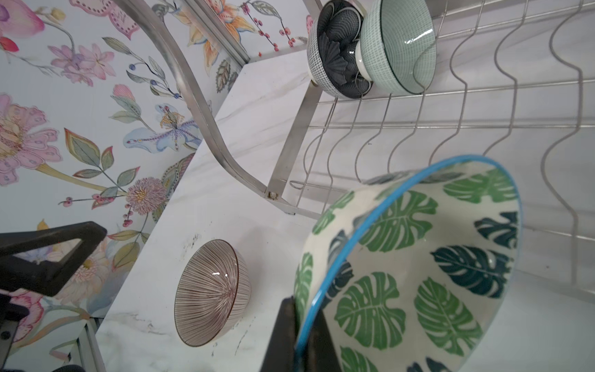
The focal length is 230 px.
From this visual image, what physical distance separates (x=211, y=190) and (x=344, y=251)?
1.498ft

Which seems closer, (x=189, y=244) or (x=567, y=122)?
(x=567, y=122)

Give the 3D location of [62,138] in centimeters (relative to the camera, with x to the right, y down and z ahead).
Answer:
(-47.1, -9.0, 45.8)

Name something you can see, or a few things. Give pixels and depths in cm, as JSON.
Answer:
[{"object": "pinkish-brown ribbed bowl", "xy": [211, 293], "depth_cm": 33.4}, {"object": "leaf-print bowl", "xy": [422, 270], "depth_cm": 14.3}]

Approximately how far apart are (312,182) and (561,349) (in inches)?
10.52

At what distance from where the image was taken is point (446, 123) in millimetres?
268

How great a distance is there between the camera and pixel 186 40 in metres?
0.59

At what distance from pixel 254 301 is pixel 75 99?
52.0 cm

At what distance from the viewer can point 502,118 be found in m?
0.24

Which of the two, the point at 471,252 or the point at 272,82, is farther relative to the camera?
the point at 272,82

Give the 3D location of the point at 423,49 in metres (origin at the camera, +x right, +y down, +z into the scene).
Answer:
(0.154, -0.156, 0.277)

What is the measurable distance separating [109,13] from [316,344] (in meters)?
0.69

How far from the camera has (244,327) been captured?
1.008ft

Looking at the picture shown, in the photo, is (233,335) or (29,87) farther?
(29,87)

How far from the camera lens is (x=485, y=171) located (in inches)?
3.58

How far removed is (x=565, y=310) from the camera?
0.555 ft

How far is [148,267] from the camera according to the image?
1.623 ft

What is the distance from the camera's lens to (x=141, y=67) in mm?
534
